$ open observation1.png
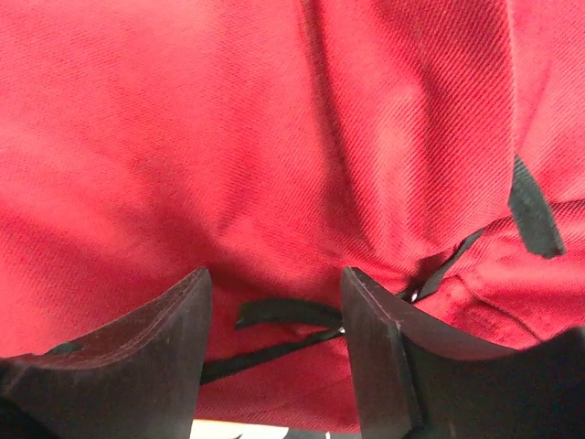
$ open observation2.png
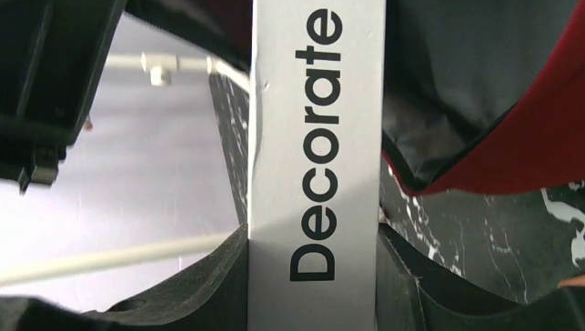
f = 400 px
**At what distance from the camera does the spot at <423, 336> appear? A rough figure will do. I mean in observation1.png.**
8 centimeters

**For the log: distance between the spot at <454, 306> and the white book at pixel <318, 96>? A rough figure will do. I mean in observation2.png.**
8 centimeters

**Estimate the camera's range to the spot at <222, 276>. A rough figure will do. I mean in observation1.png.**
15 centimeters

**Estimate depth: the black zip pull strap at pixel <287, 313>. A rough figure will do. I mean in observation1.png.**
15 centimeters

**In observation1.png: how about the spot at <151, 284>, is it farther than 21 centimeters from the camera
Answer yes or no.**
no

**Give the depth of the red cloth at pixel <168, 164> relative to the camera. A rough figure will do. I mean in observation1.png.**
13 centimeters

